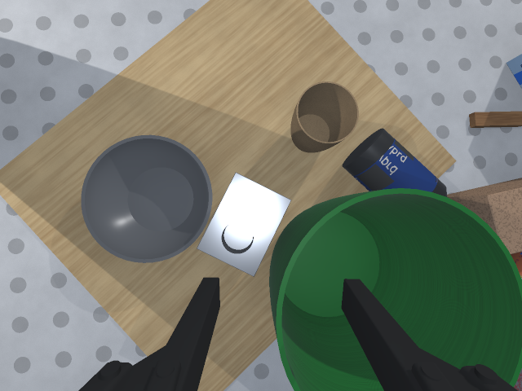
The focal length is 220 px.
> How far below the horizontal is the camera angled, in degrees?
Around 86 degrees
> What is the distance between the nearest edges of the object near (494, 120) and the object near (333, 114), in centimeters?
Around 19 centimeters
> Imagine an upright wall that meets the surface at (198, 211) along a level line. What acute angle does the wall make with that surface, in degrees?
Around 42 degrees
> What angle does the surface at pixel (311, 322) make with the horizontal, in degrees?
Around 78 degrees
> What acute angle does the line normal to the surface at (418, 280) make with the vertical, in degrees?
Around 83 degrees
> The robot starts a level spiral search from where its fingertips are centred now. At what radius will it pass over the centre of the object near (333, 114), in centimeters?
Around 14 centimeters
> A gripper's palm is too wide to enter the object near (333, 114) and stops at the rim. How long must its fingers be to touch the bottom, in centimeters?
Around 6 centimeters
